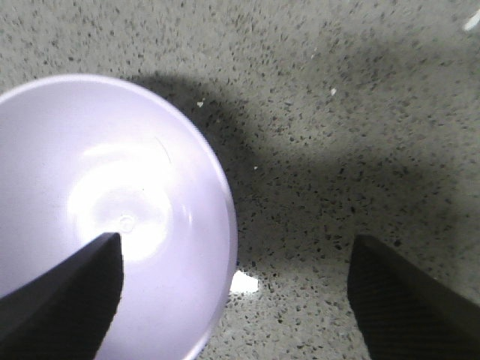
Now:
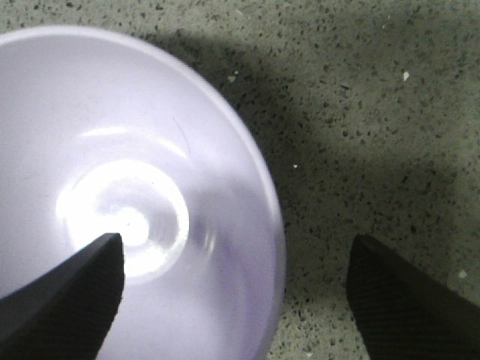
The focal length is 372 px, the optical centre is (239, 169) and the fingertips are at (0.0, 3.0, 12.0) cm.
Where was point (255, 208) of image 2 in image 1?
[218, 200]
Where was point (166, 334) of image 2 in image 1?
[159, 309]
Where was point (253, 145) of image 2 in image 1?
[211, 152]
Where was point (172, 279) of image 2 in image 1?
[161, 263]
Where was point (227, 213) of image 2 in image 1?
[200, 206]
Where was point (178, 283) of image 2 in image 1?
[165, 265]
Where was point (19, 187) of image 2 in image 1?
[37, 200]
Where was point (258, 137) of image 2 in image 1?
[224, 147]
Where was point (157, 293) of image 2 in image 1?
[150, 277]
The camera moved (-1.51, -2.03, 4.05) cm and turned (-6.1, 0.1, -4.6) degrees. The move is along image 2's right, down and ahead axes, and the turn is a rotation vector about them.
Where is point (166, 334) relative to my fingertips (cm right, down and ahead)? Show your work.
Match in image 1: (159, 309)
Lens distortion: small
Corrected for the turn = (159, 309) rotated by (6.1, -0.1, 4.6) degrees = (152, 259)
Shift in y = 259 - 334 = -75 px
Pixels from centre = 259 - 169 = 90 px
Depth = (focal length · move down - pixels from centre · move ahead) / shift = (372 · (-2.03) - 90 · 4.05) / (-75) = (-755.16 - 364.5) / (-75) = -1119.66 / (-75) = 14.9 cm
Right of the camera = (x - centre x) · depth / focal length = (166 - 239) · 14.9 / 372 = -2.9 cm
Down from the camera = (y - centre y) · depth / focal length = (334 - 169) · 14.9 / 372 = 6.6 cm
Offset = (right, down, depth) - fingertips = (-2.9, 6.6, 14.9) - (0.0, 3.0, 12.0) = (-2.9, 3.6, 2.9) cm
Between the fingers? no
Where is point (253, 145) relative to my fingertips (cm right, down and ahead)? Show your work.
Match in image 1: (211, 152)
Lens distortion: small
Corrected for the turn = (211, 152) rotated by (6.1, -0.1, 4.6) degrees = (213, 110)
Shift in x = 213 - 253 = -40 px
Pixels from centre = 213 - 239 = -26 px
Depth = (focal length · move right - pixels from centre · move ahead) / shift = (372 · (-1.51) - (-26) · 4.05) / (-40) = (-561.72 - (-105.3)) / (-40) = -456.42 / (-40) = 11.4 cm
Right of the camera = (x - centre x) · depth / focal length = (253 - 239) · 11.4 / 372 = 0.4 cm
Down from the camera = (y - centre y) · depth / focal length = (145 - 169) · 11.4 / 372 = -0.7 cm
Offset = (right, down, depth) - fingertips = (0.4, -0.7, 11.4) - (0.0, 3.0, 12.0) = (0.4, -3.7, -0.6) cm
Between the fingers? no
